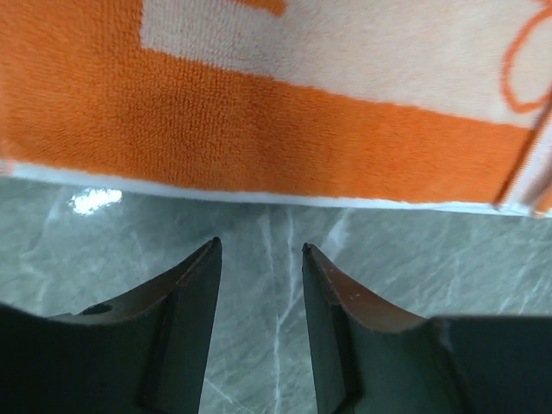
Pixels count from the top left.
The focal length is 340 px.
Ignoring sideways offset, the towel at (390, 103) is ahead of the fingertips along the approach axis by 47 mm.
Laterally, the towel lies away from the gripper tips by 55 mm right.
